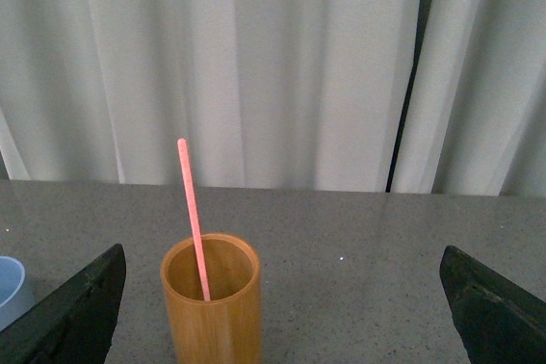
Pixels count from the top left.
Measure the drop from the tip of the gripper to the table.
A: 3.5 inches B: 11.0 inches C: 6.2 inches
B: 11.0 inches
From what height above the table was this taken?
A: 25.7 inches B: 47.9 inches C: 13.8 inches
C: 13.8 inches
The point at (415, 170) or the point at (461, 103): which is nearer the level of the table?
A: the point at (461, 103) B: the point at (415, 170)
B: the point at (415, 170)
